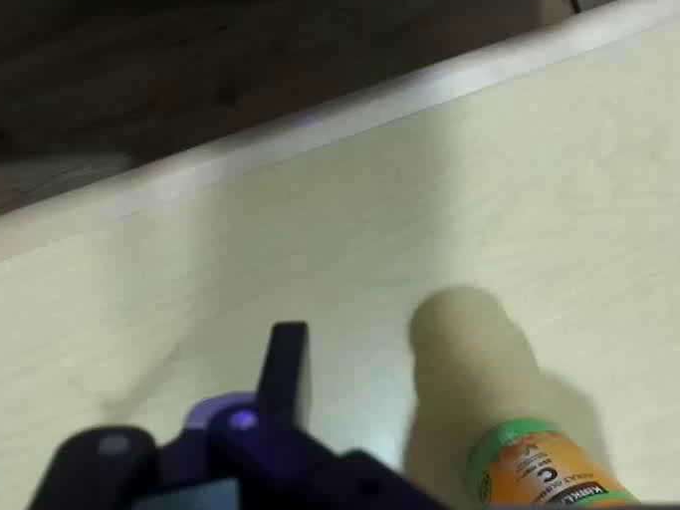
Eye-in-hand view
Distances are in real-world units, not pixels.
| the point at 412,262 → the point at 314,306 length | 3.1 inches |
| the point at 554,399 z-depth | 22.5 inches |
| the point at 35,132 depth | 51.6 inches |
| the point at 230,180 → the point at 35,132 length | 36.9 inches |
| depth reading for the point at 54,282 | 19.7 inches |
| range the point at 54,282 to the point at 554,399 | 15.0 inches |
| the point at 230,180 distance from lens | 20.1 inches |
